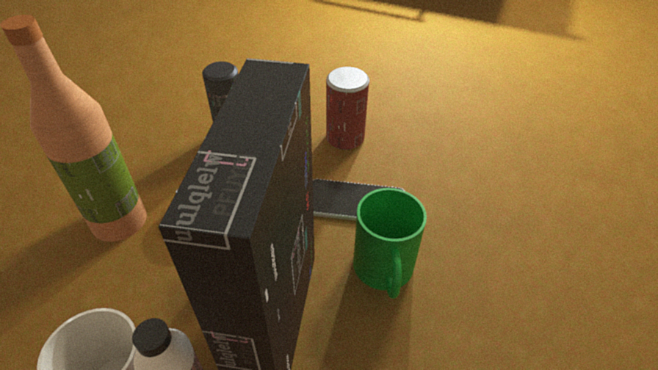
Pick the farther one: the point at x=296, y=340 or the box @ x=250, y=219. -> The point at x=296, y=340, by depth.
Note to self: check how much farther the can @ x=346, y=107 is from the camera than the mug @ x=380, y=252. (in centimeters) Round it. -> The can @ x=346, y=107 sits 17 centimeters further back.
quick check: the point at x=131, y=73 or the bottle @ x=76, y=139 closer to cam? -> I'd say the bottle @ x=76, y=139.
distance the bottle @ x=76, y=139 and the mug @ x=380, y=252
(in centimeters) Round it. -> Roughly 36 centimeters.
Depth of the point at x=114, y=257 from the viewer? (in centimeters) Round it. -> 61 centimeters from the camera.
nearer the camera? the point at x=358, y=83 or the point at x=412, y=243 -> The point at x=412, y=243 is closest.
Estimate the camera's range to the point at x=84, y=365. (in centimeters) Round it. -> 49 centimeters, roughly.
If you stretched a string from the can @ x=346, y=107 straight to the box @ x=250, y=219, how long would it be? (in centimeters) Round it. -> 45 centimeters or so.
